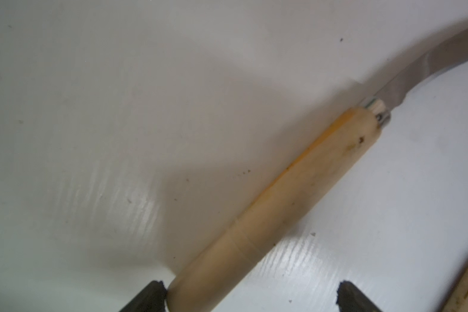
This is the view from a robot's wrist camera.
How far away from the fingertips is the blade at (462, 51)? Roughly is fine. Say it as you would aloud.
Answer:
One hundred sixty millimetres
